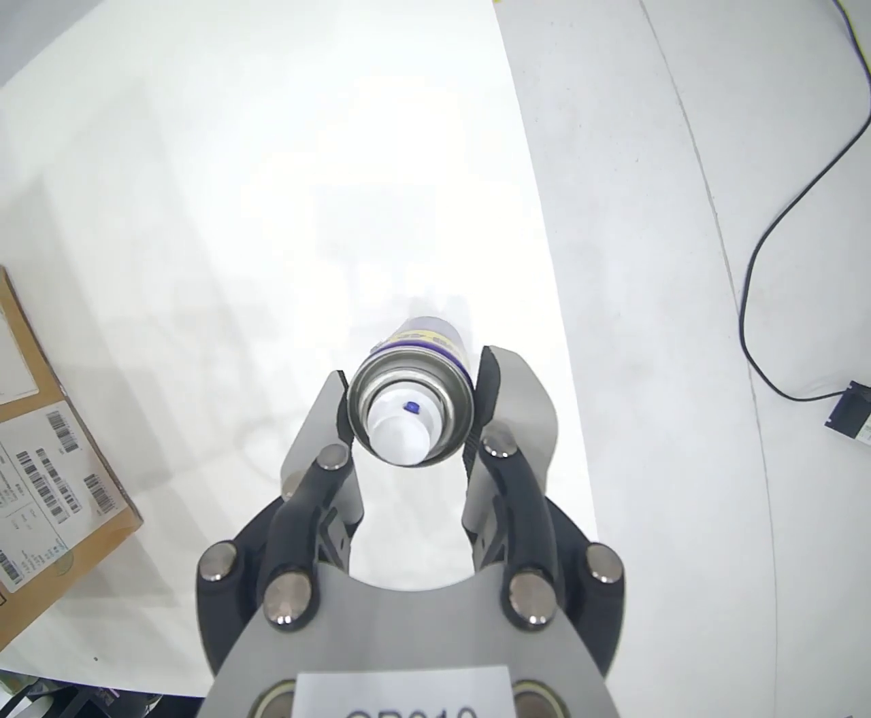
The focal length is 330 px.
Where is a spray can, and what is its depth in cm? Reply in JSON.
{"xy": [409, 395], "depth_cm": 9.0}
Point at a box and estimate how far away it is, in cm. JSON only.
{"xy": [68, 512], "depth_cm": 23.1}
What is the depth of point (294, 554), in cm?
6.7
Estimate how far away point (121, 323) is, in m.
0.227
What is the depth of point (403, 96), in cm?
17.0
